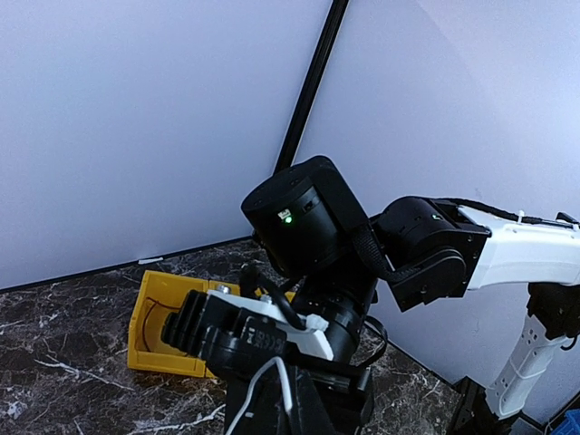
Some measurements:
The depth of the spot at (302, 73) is seventy-seven centimetres.
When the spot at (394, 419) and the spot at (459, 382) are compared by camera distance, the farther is the spot at (459, 382).
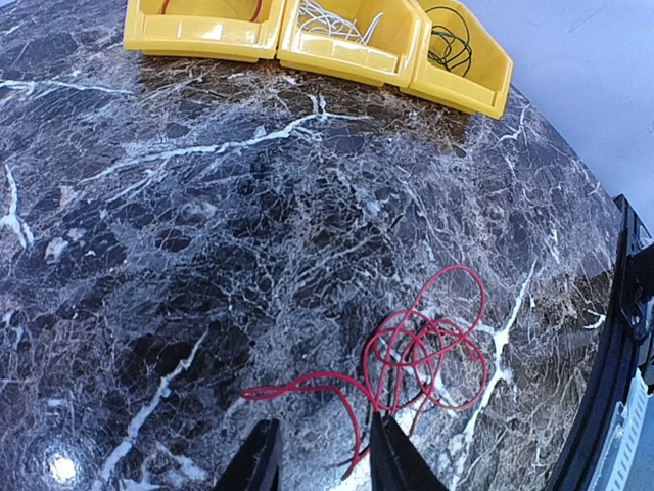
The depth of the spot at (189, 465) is thirteen centimetres.
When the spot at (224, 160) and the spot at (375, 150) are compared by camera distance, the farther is the spot at (375, 150).
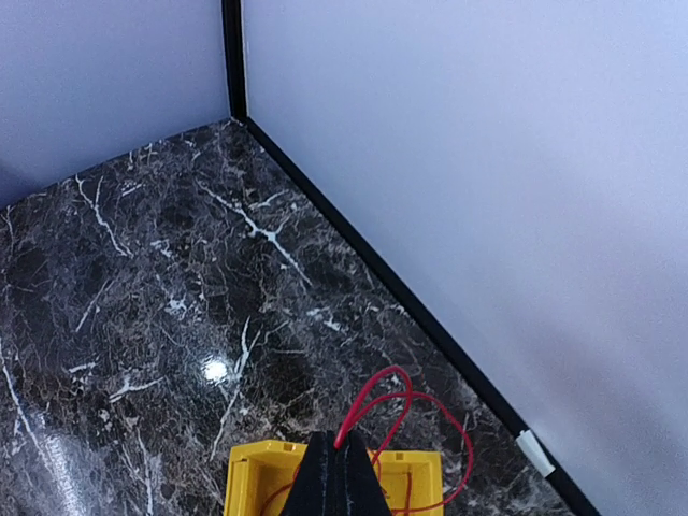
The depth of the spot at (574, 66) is nineteen centimetres.
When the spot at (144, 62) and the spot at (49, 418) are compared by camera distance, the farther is the spot at (144, 62).
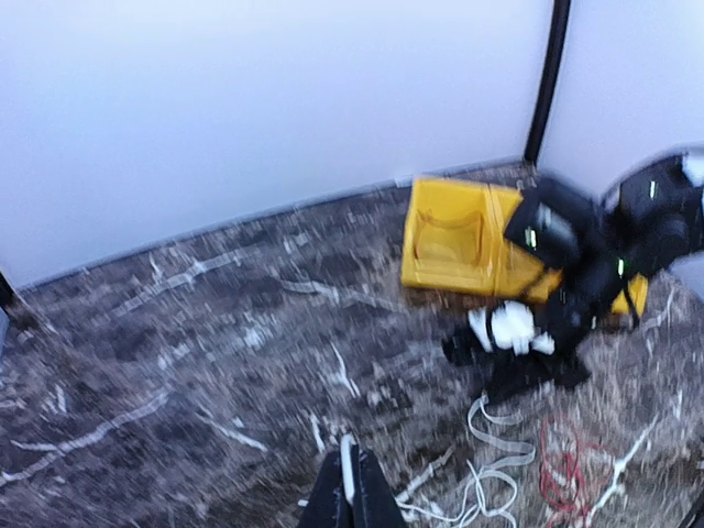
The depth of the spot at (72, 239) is fifty-two centimetres.
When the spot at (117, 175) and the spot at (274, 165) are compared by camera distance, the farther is the spot at (274, 165).
